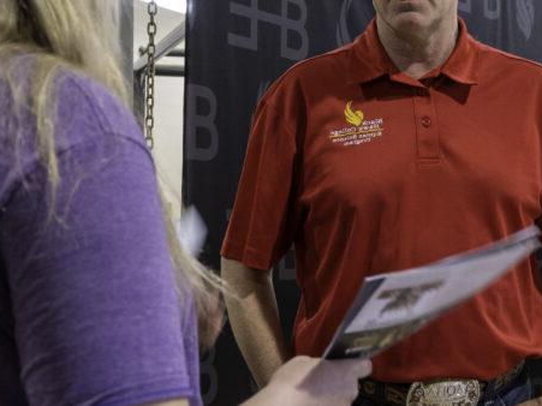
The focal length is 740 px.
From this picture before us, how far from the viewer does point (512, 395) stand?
1.49 metres

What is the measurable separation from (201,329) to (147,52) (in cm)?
160

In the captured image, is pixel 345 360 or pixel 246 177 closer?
pixel 345 360

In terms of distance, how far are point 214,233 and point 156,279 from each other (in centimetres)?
143

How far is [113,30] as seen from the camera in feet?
2.21

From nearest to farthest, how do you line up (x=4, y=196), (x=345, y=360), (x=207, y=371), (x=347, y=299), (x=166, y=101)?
(x=4, y=196) → (x=345, y=360) → (x=347, y=299) → (x=207, y=371) → (x=166, y=101)

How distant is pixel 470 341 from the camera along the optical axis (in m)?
1.41

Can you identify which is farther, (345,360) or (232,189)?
(232,189)

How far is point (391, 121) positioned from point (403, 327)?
92cm

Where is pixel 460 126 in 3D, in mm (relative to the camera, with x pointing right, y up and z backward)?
(381, 153, -1500)

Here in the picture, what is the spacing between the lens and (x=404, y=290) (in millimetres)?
593

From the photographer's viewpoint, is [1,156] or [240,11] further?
[240,11]

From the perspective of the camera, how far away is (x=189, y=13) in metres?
1.86

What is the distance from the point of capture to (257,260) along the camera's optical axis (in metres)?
1.58

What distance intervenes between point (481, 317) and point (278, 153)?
524mm

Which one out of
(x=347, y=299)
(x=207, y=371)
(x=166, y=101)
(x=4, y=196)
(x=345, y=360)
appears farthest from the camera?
(x=166, y=101)

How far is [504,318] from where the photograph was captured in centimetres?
146

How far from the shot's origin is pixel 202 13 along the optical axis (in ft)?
6.19

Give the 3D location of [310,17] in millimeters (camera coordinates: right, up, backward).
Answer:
(114, 536, -2142)

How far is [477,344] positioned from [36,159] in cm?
111

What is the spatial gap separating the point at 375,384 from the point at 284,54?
3.33 ft

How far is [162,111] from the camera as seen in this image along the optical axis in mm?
4458

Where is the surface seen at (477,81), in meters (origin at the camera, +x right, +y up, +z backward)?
(0.43, 0.26, -1.57)
